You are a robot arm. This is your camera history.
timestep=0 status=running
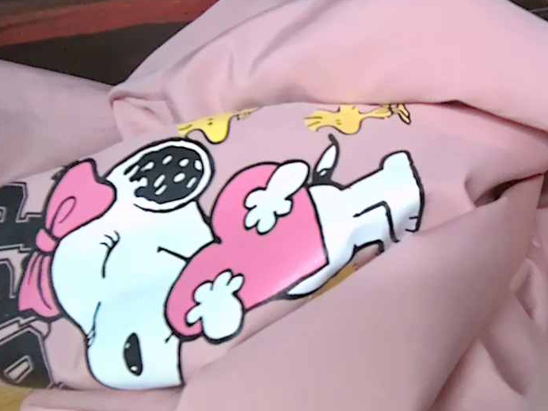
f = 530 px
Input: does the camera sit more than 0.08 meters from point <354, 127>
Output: yep
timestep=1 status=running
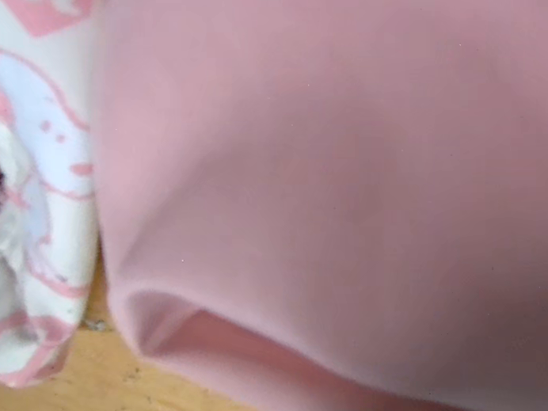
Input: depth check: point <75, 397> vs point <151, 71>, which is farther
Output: My answer is point <75, 397>.
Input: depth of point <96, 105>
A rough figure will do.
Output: It's about 0.11 meters away.
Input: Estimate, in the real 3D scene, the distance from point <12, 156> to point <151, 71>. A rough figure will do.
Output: Approximately 0.05 meters.
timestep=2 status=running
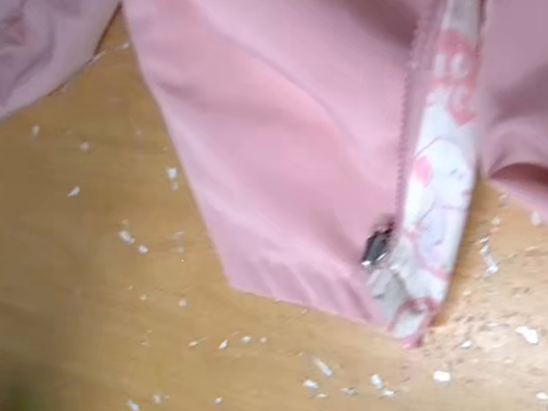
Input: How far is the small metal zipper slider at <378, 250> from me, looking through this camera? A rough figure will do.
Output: It's 0.24 meters away.
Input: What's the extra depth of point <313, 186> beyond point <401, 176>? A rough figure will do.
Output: by 0.06 meters
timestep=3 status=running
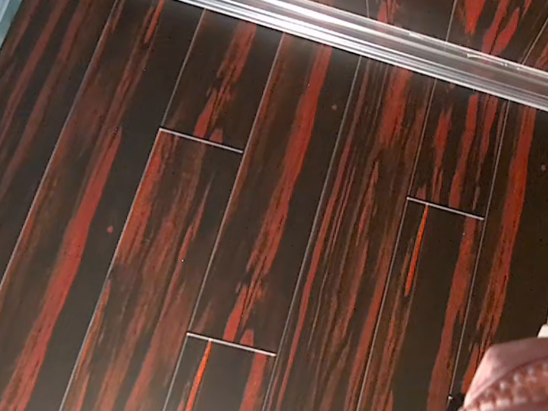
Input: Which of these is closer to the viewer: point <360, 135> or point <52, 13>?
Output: Point <360, 135>, by the look of it.
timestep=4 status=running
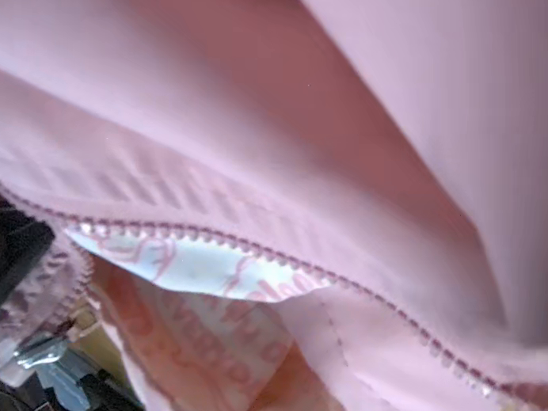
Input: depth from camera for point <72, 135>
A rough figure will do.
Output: 0.12 meters, roughly.
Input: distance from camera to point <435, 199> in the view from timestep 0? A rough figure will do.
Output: 0.17 meters.
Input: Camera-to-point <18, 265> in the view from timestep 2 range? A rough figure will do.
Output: Roughly 0.46 meters.
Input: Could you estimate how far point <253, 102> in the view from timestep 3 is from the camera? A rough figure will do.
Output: Roughly 0.78 meters.
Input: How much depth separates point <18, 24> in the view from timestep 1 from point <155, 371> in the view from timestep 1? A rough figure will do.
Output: 0.07 meters farther.
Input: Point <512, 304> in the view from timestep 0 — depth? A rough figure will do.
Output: Looks like 0.17 meters.
